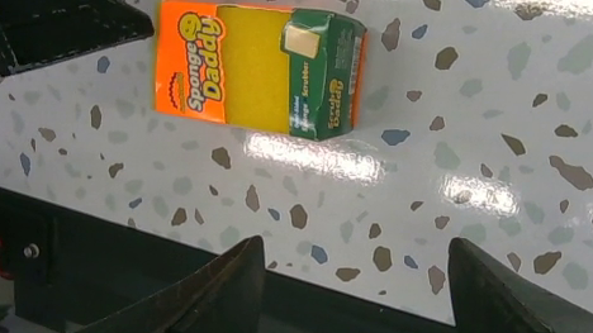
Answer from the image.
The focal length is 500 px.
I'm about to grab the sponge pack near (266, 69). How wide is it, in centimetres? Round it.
about 7 centimetres
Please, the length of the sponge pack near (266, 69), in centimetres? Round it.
about 13 centimetres
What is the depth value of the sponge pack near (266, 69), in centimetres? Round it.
about 29 centimetres
